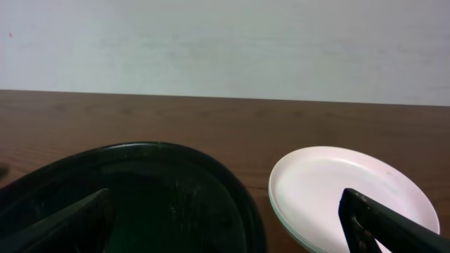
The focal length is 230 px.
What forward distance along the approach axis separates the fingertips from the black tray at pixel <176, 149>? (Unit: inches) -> 10.4 inches
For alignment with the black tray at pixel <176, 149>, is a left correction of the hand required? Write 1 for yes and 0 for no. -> 1
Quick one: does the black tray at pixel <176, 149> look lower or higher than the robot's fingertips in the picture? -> higher
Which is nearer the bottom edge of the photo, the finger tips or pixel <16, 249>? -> pixel <16, 249>
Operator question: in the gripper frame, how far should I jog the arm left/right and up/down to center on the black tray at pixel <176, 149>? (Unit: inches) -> 3.2 inches to the left, 5.0 inches down
